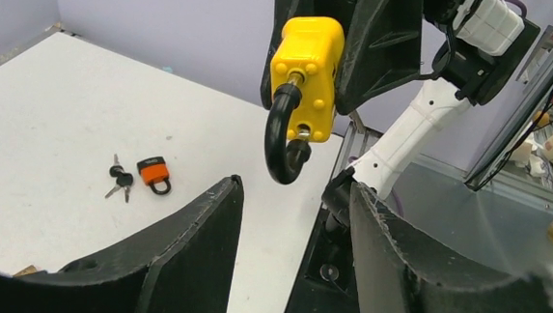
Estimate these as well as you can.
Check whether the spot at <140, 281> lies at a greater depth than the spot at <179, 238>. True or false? false
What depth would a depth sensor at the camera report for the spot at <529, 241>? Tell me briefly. The camera is 80.8 cm from the spot at <529, 241>.
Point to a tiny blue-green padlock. I don't see a tiny blue-green padlock.
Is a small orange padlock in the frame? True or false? true
